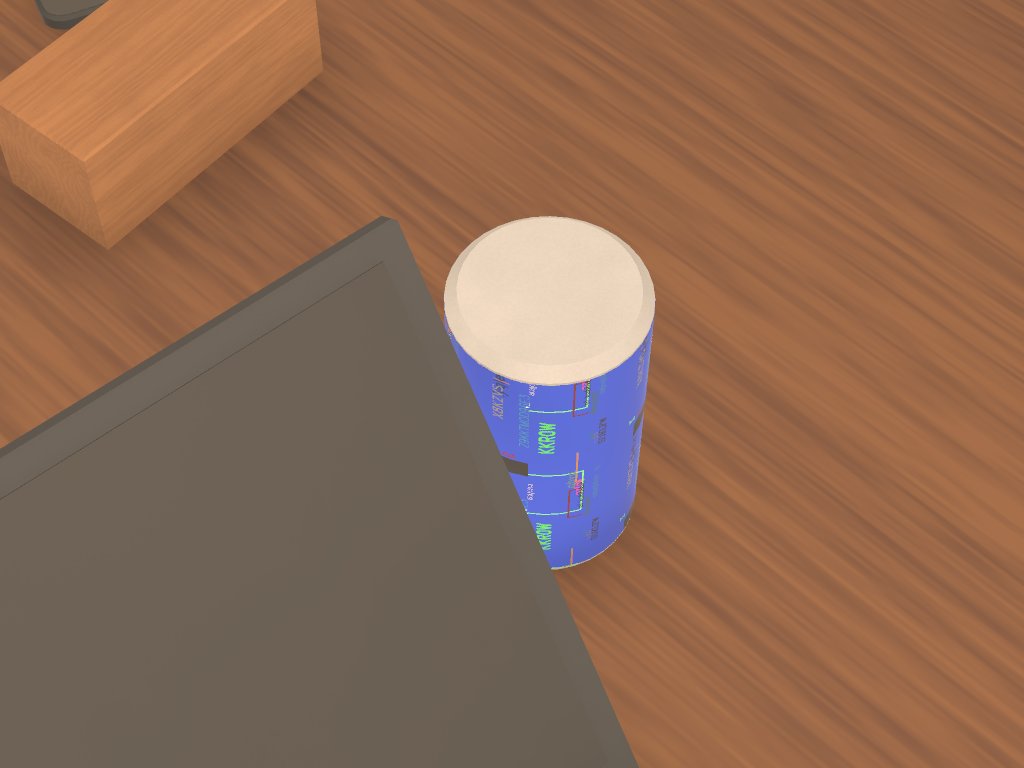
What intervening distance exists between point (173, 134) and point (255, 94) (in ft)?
0.153

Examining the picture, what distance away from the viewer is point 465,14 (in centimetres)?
82.9

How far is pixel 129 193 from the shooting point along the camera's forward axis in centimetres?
74.2

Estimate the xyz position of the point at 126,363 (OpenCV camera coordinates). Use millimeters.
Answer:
(-147, -8, 721)

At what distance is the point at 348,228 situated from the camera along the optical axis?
0.759 m

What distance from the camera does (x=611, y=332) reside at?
578mm

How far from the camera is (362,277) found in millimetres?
524

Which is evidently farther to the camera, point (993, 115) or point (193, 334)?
point (993, 115)

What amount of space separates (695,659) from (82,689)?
0.230 m

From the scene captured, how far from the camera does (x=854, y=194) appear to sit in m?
0.770

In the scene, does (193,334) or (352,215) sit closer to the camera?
(193,334)

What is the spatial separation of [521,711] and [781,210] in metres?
0.271

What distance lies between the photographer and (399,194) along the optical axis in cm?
76.9

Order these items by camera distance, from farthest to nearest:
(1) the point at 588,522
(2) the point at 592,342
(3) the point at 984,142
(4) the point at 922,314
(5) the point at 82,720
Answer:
(3) the point at 984,142 > (4) the point at 922,314 > (1) the point at 588,522 > (2) the point at 592,342 > (5) the point at 82,720

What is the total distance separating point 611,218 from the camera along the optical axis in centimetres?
76.2

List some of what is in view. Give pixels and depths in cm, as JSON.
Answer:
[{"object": "can", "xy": [558, 370], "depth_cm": 57.1}]

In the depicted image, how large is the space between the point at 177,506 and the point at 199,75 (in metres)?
0.278

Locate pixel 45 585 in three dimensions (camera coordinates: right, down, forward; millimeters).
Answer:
(-122, 52, 493)
